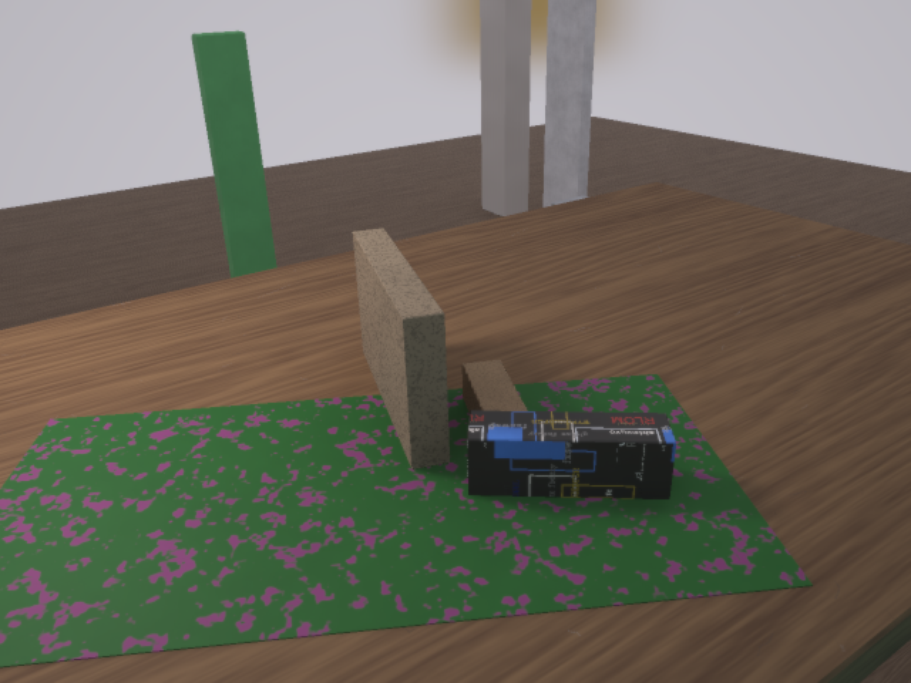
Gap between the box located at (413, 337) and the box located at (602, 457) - 15 millimetres
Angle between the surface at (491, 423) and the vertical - 90 deg
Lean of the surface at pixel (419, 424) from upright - 0 deg
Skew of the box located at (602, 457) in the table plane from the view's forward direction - 85 deg
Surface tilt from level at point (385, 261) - 0 deg
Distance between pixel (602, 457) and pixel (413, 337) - 141 millimetres
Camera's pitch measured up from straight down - 64 deg
